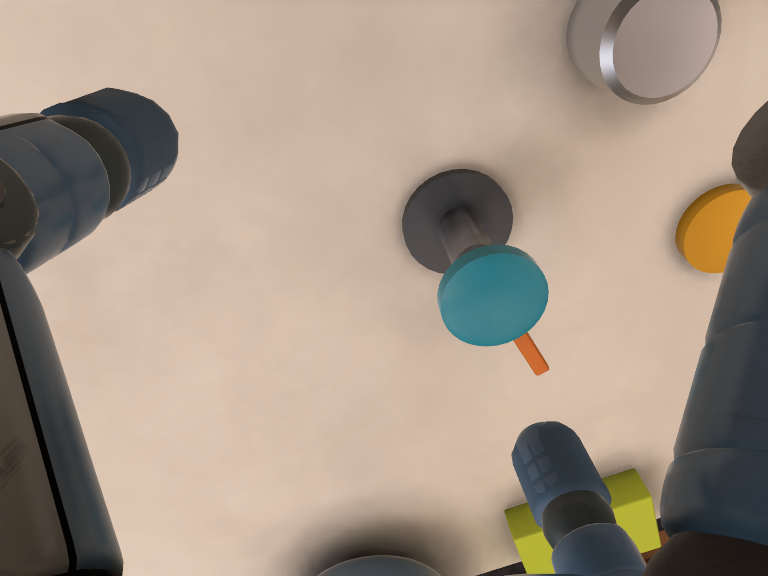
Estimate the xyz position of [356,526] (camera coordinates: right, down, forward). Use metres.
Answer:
(-0.026, 0.226, 0.576)

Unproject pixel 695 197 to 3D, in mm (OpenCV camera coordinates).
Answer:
(221, -64, 430)

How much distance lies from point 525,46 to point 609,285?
193mm

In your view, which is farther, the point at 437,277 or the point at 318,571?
the point at 318,571

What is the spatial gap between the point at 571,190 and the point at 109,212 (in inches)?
14.21

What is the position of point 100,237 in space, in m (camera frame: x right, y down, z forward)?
(-0.188, -0.033, 0.401)

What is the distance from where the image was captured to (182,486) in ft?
1.726

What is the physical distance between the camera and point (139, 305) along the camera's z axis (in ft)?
1.412

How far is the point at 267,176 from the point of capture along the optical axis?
1.283 feet

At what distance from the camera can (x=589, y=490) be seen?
0.525 feet

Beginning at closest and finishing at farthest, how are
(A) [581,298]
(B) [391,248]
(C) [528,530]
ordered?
(B) [391,248]
(A) [581,298]
(C) [528,530]

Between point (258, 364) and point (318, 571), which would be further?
point (318, 571)

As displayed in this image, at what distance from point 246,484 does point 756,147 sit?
1.720ft

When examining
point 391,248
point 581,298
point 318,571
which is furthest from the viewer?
point 318,571

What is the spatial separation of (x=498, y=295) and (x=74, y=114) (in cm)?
25.1

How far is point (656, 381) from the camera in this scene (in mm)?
518

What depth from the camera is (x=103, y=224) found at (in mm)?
397

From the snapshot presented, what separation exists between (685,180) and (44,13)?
0.413 meters

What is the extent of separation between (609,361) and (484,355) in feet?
0.352

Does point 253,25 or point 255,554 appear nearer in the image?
point 253,25

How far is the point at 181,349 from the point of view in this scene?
453 mm

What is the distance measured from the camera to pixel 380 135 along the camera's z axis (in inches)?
15.14

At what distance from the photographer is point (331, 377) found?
0.481 metres
